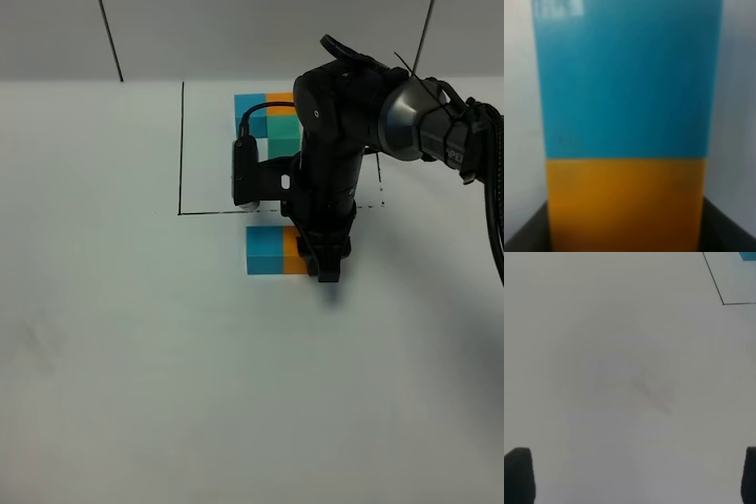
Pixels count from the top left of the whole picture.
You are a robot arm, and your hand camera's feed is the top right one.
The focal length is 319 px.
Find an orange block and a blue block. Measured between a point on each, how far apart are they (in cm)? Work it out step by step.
Orange block: at (625, 204), depth ≈ 8.3 cm
Blue block: at (625, 78), depth ≈ 7.2 cm
Offset in the image plane ≈ 3.1 cm
Depth offset = 8.3 - 7.2 = 1.1 cm
Straight-line distance = √(offset in the image plane² + depth offset²) = √(3.1² + 1.1²) = 3.3 cm
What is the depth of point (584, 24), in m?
0.070
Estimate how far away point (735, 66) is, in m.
0.109
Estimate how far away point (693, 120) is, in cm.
7.6
